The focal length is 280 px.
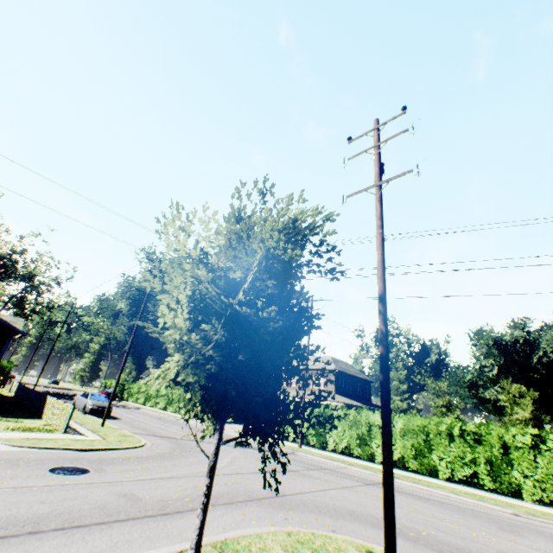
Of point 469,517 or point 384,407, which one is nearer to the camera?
point 384,407

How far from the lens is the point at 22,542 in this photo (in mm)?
4730

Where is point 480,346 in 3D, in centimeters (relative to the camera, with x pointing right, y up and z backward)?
(4021, -1369, -5441)

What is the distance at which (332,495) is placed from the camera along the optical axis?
987cm

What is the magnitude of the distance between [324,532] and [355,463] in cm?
1213

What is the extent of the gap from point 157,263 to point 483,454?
62.8 ft

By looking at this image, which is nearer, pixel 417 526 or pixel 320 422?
pixel 320 422

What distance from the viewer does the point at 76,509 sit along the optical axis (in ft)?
20.2

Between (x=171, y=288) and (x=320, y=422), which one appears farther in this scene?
(x=171, y=288)

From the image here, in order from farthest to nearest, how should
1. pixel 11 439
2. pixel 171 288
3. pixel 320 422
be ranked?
1. pixel 11 439
2. pixel 171 288
3. pixel 320 422

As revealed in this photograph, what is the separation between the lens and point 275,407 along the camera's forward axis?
16.4 feet

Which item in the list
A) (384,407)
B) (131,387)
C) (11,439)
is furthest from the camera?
(131,387)

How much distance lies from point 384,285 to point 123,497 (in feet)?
28.5

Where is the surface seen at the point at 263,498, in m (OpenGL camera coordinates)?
(-0.38, -6.83, -8.49)

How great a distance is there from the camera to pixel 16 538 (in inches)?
189

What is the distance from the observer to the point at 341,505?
8969mm

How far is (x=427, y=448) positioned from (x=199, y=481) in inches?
549

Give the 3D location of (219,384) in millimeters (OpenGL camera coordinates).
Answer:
(-841, -1574, -4047)

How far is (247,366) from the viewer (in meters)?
4.16

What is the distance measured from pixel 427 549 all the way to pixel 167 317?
8.36 metres

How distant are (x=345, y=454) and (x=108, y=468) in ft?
57.5

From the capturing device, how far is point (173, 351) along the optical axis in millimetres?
4441

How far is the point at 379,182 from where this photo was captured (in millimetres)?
8383
